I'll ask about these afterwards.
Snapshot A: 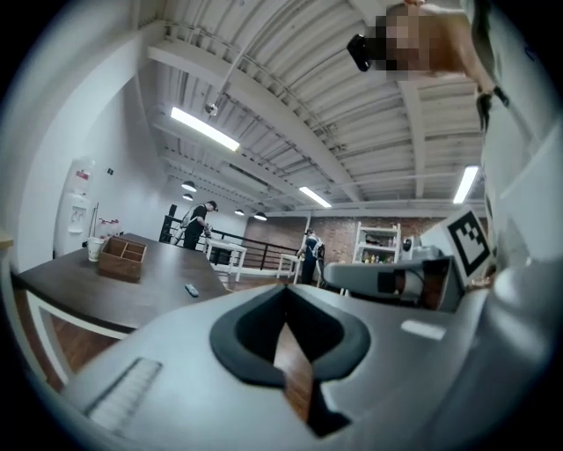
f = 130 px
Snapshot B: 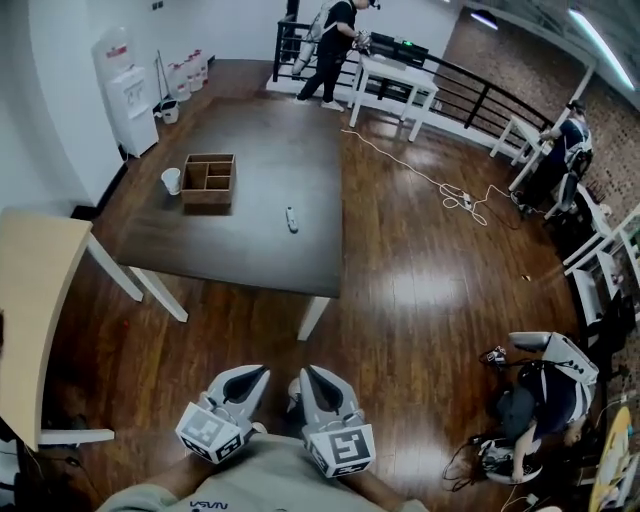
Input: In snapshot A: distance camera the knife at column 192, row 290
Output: Around 0.48 m.
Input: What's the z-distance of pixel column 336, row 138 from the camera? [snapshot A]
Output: Approximately 2.03 m.
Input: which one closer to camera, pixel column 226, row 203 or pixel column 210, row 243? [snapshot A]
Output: Pixel column 210, row 243 is closer.
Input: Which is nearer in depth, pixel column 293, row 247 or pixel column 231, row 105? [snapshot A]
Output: Pixel column 231, row 105 is in front.
